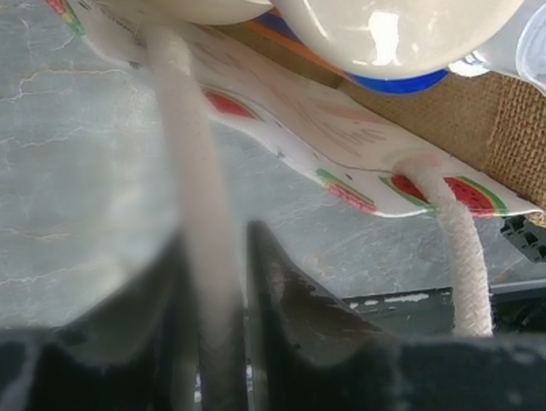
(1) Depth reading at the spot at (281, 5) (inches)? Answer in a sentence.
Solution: The z-distance from the camera to the spot at (281, 5) is 2.6 inches.
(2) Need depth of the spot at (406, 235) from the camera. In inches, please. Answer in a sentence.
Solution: In this image, the depth of the spot at (406, 235) is roughly 16.6 inches.
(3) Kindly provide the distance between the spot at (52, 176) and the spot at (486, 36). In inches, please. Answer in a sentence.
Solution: The vector from the spot at (52, 176) to the spot at (486, 36) has a length of 9.5 inches.
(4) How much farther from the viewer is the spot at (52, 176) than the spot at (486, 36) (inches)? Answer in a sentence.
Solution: Along the optical axis, the spot at (52, 176) lies beyond the spot at (486, 36) by 7.6 inches.
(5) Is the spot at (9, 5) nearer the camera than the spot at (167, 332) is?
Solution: no
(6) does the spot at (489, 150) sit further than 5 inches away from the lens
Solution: yes
